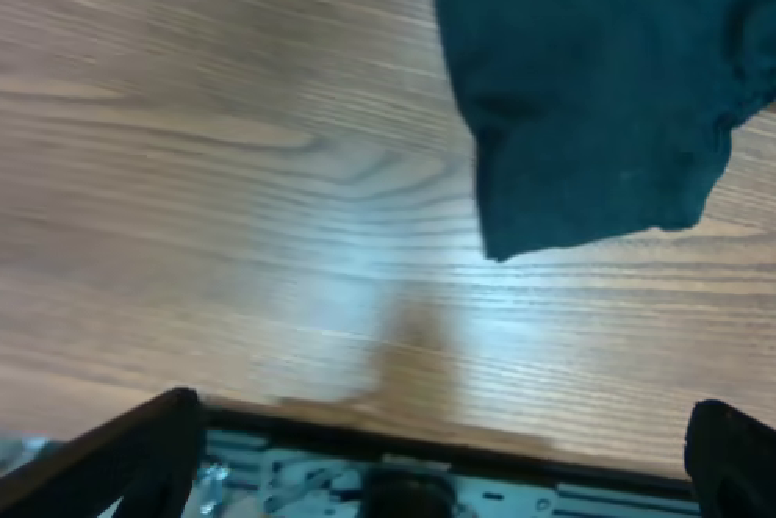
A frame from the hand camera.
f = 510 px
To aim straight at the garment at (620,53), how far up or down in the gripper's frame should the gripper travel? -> 45 millimeters up
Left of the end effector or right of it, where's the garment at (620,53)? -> right
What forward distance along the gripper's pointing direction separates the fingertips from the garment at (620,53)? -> approx. 183 millimeters
